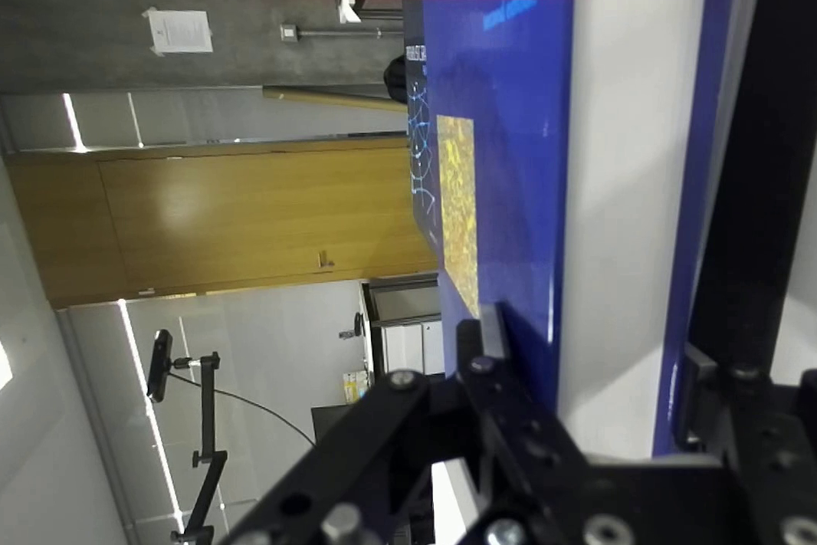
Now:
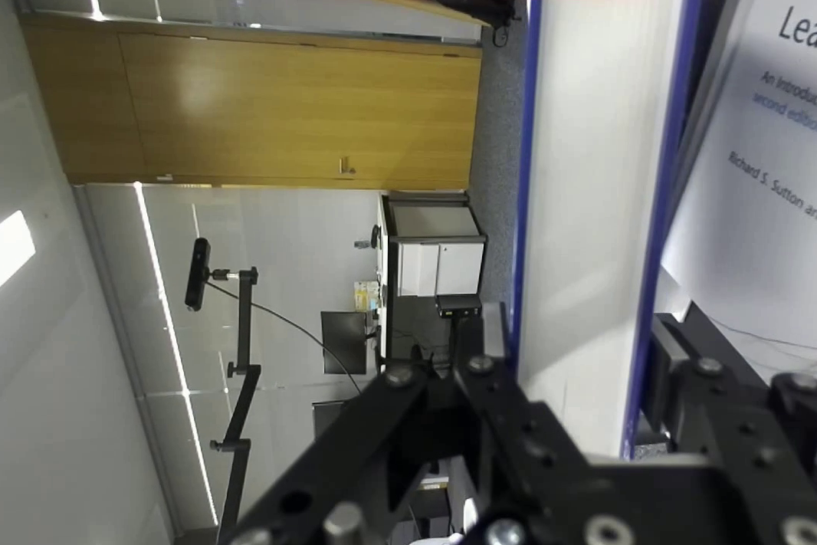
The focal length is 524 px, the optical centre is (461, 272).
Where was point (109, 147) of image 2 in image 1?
[91, 268]
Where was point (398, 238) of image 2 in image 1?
[381, 322]
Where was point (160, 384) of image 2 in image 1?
[150, 508]
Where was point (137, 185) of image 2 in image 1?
[121, 302]
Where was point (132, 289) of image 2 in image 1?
[117, 408]
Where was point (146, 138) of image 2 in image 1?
[128, 255]
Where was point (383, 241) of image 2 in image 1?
[366, 327]
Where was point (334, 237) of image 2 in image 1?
[318, 331]
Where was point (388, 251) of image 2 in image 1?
[371, 337]
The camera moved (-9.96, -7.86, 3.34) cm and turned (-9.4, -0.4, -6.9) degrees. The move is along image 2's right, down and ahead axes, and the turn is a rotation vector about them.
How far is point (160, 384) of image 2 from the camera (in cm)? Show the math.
In image 1: (150, 508)
Lens distortion: small
Corrected for the turn = (150, 508) rotated by (9.4, 0.4, 6.9) degrees = (151, 375)
Shift in x = 151 - 160 = -9 px, too small to triangulate
Estimated depth ≈ 469.2 cm
